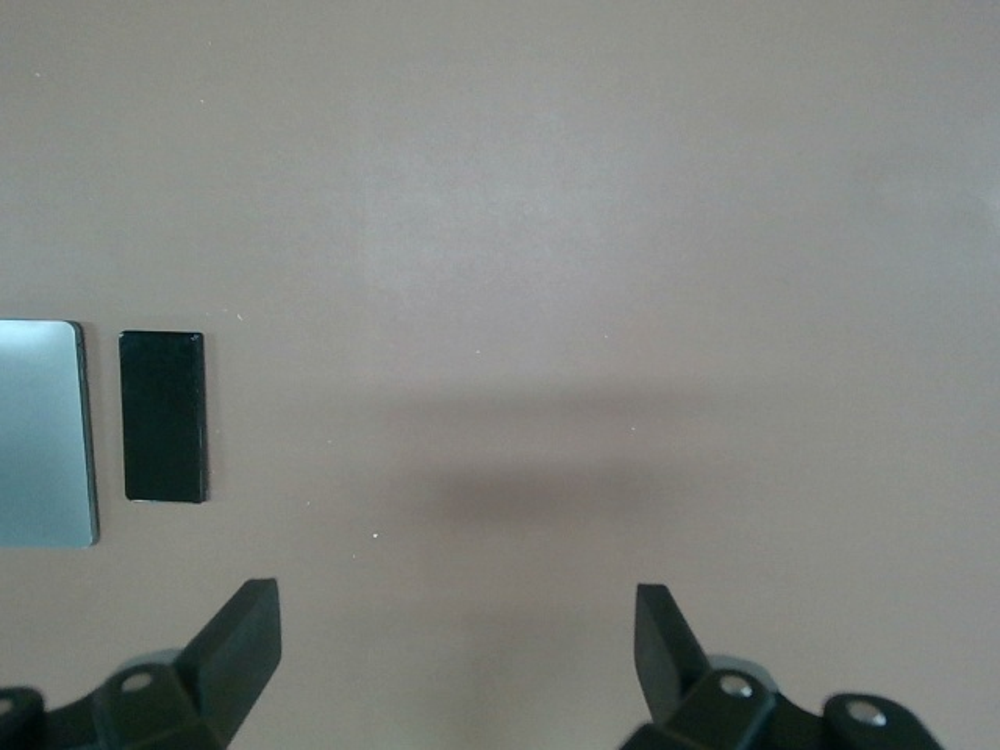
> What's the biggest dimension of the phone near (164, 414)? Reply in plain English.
My estimate is 15.5 centimetres.
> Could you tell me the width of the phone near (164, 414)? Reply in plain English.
Maybe 7.5 centimetres.
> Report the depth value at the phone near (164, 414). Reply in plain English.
Depth: 54.1 centimetres.
